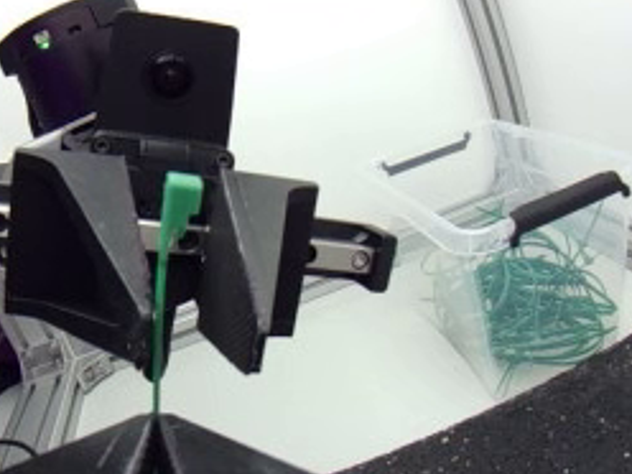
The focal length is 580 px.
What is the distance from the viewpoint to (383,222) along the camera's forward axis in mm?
829

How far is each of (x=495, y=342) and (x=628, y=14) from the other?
0.362 m

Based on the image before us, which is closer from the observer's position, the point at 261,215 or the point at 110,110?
the point at 261,215

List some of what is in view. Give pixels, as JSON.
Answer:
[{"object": "transparent bin", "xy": [518, 253]}]

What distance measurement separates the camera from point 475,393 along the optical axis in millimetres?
510

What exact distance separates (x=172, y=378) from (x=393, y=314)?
0.932 ft

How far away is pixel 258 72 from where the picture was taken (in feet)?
2.401

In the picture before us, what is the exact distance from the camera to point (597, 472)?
36.1cm

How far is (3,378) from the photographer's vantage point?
77.2 centimetres

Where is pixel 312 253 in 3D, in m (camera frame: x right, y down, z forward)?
(-0.001, 0.005, 0.194)

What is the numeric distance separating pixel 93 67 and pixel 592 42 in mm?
575

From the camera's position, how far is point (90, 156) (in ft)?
0.485

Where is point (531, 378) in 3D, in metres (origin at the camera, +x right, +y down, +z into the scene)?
(0.198, 0.119, 0.484)

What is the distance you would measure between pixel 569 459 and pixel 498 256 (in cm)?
16.1

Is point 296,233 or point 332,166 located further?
point 332,166

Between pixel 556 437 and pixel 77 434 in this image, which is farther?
pixel 77 434

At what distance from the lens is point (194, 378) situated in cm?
67.8

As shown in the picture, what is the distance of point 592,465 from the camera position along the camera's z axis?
369mm
